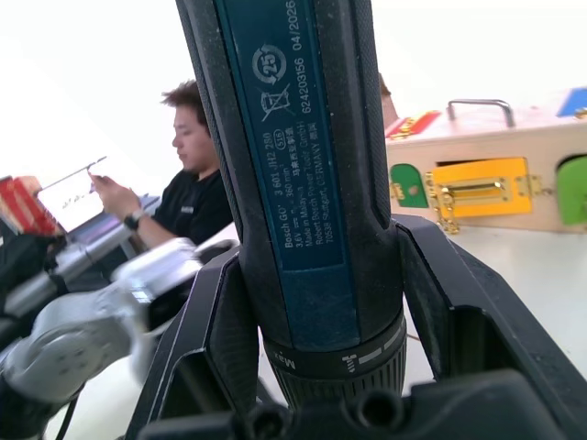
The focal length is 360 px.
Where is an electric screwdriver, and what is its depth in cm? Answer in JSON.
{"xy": [286, 68], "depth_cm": 6.1}
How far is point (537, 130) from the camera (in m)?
0.360
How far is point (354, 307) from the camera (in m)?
0.076
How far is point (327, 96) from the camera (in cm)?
6.2
